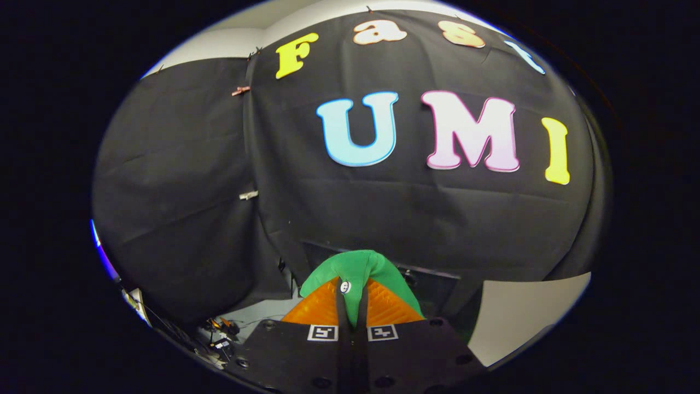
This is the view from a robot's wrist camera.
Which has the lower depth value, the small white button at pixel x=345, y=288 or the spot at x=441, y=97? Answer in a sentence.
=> Of the small white button at pixel x=345, y=288 and the spot at x=441, y=97, the camera is closer to the small white button at pixel x=345, y=288.
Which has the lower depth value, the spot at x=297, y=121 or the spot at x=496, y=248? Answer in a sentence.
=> Of the spot at x=297, y=121 and the spot at x=496, y=248, the camera is closer to the spot at x=496, y=248.
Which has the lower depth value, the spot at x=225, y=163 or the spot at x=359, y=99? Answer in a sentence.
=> Of the spot at x=225, y=163 and the spot at x=359, y=99, the camera is closer to the spot at x=359, y=99.
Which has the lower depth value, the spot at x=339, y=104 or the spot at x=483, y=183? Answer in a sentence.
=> Of the spot at x=339, y=104 and the spot at x=483, y=183, the camera is closer to the spot at x=483, y=183.
